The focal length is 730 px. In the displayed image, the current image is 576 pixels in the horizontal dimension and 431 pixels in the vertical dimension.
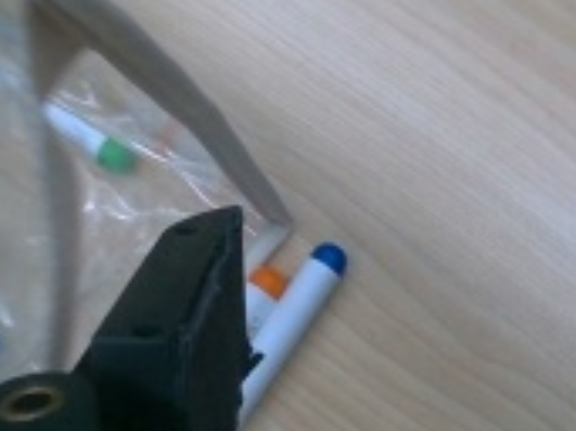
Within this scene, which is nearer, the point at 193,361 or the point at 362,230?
the point at 193,361

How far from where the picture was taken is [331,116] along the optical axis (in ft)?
1.027

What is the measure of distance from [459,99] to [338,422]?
0.144m

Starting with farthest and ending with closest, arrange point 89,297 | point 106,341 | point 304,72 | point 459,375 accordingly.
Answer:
point 304,72, point 89,297, point 459,375, point 106,341

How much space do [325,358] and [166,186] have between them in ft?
0.315

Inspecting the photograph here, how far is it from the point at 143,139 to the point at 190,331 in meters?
0.249

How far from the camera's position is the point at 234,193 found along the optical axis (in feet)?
1.002

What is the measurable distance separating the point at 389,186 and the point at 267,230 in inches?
2.10

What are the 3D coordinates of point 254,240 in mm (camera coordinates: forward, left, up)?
(294, 13, -10)

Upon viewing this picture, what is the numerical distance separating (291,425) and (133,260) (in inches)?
3.56

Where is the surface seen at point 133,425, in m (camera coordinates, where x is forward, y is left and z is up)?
(0.074, 0.015, -0.021)

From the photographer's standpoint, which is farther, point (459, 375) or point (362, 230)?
point (362, 230)

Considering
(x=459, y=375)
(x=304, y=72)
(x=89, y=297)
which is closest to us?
(x=459, y=375)

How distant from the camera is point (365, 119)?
0.312 m

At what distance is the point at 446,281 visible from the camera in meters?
0.287

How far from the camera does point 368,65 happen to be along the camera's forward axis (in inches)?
12.57

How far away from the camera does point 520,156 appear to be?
301 millimetres

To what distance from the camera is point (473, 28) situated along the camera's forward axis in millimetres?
321

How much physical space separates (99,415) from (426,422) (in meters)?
0.218

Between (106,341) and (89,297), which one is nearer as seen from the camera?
(106,341)

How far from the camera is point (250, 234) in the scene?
297 millimetres

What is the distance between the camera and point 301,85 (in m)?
0.319

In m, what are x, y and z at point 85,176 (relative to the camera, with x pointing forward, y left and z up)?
(0.312, 0.083, 0.016)
